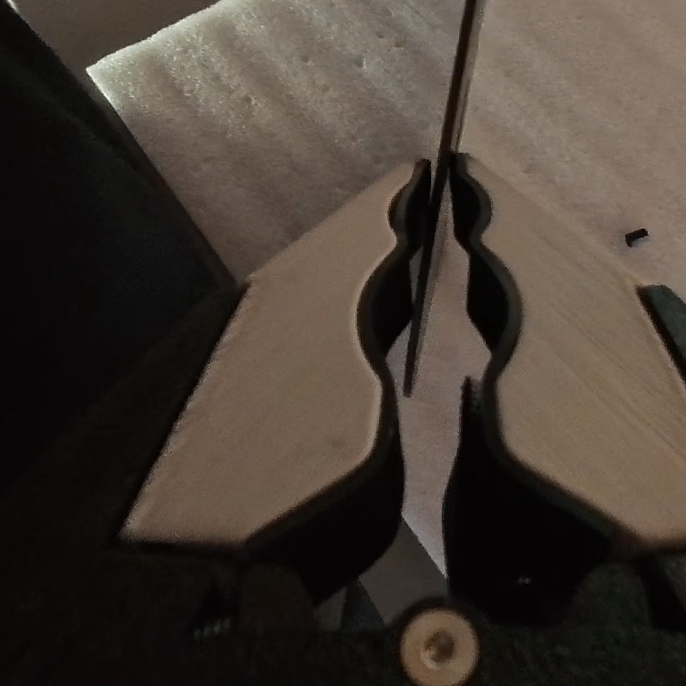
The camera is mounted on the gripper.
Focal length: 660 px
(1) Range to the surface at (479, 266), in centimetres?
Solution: 10.0
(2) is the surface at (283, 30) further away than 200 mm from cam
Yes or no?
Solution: yes
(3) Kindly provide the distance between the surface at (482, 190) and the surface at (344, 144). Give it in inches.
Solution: 7.7
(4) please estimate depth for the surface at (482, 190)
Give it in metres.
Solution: 0.112
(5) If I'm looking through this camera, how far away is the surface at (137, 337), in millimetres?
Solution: 212
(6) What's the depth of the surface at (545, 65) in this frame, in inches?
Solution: 11.5
